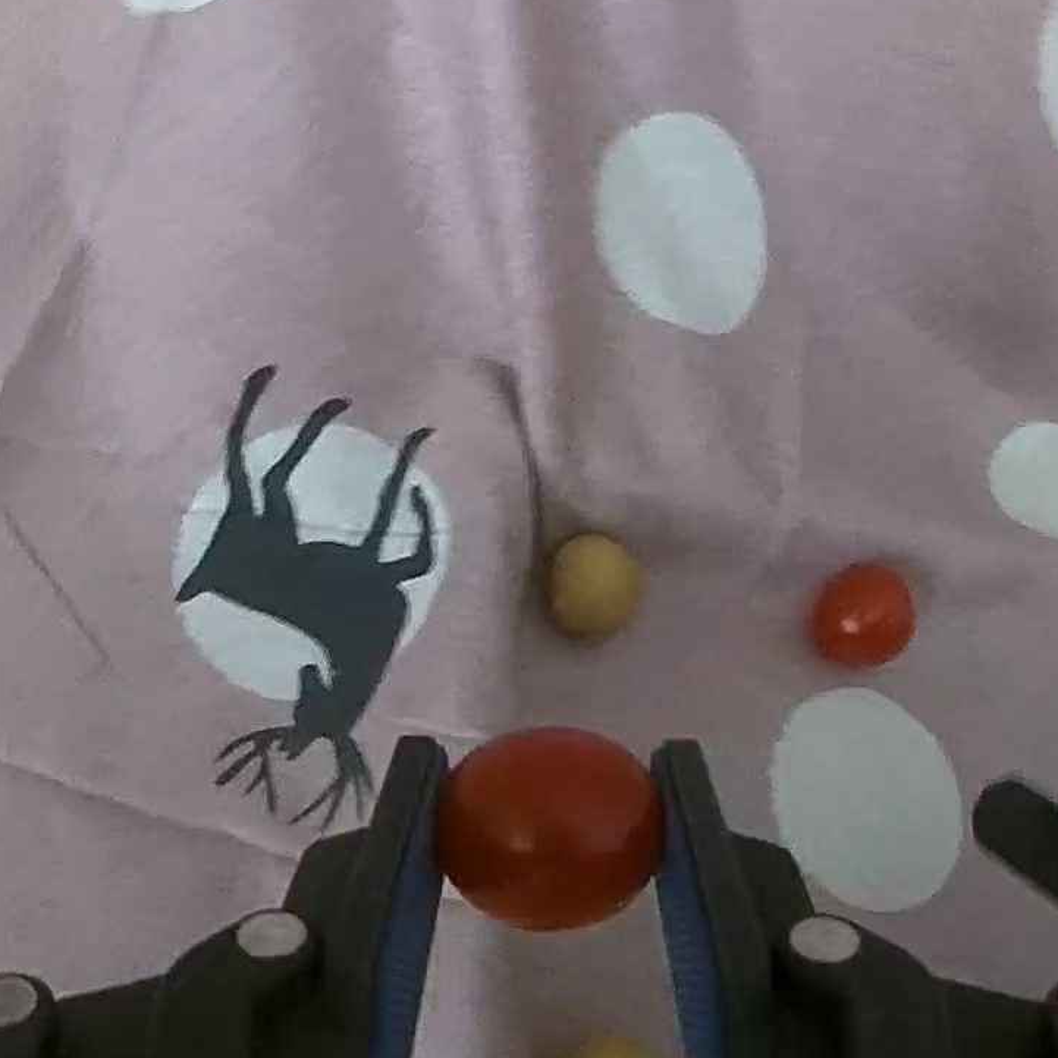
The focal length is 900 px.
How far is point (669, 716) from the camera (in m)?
0.235
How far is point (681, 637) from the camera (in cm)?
25.0
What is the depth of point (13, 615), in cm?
18.2
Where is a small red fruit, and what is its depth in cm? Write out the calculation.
Location: (862, 614)
Opposite edges: (849, 565), (870, 668)
Size in the image = √((870 - 849)² + (668 - 565)²) = 105 px
True size ≈ 3.1 cm
Depth = focal length × true size / size in the image = 900 × 3.1 / 105 = 26.6 cm
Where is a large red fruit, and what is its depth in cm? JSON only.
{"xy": [551, 831], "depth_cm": 10.1}
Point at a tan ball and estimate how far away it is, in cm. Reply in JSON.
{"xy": [595, 584], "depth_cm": 22.9}
